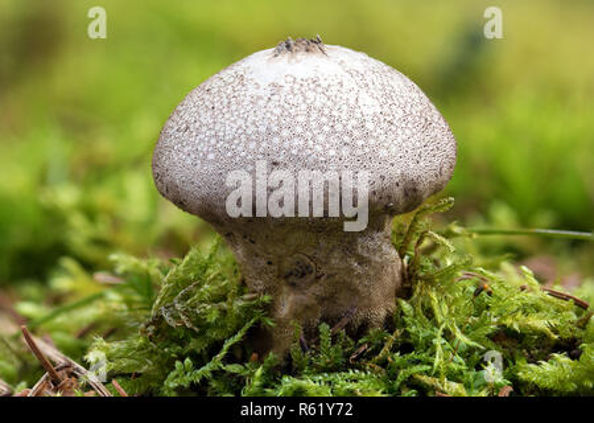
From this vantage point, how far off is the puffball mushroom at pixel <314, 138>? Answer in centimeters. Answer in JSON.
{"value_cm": 13.4}
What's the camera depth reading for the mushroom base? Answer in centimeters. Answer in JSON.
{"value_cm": 15.0}
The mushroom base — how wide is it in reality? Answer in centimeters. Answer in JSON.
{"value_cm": 2.7}
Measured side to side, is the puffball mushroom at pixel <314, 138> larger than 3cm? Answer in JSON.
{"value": true}
